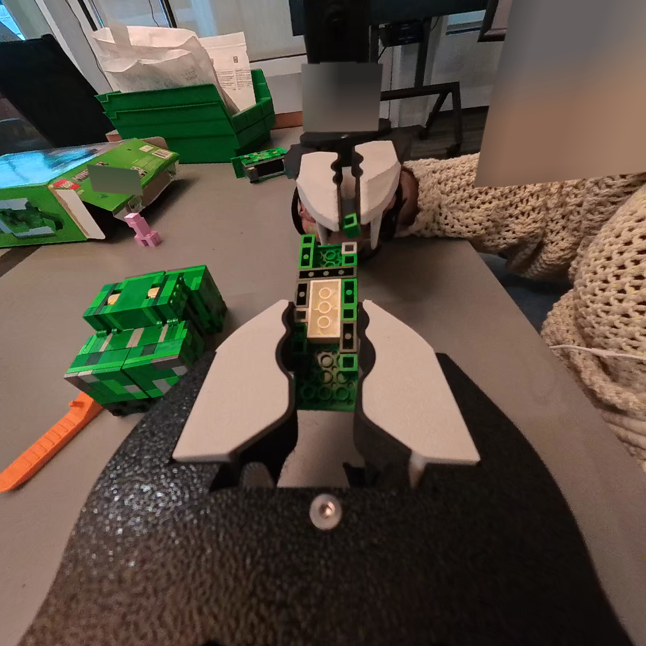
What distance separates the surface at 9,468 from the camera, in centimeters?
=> The range from the camera to the surface at 9,468 is 16.4 cm.
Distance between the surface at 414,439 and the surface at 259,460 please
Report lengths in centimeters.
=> In the real scene, the surface at 414,439 and the surface at 259,460 are separated by 3.9 cm, point to point.
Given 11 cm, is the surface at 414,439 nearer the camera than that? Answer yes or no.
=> yes
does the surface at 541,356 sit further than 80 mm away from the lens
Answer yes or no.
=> yes
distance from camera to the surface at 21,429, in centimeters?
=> Along the camera's viewing axis, the surface at 21,429 is 18.8 cm out.
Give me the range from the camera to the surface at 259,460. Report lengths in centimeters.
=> The surface at 259,460 is at a depth of 6.8 cm.
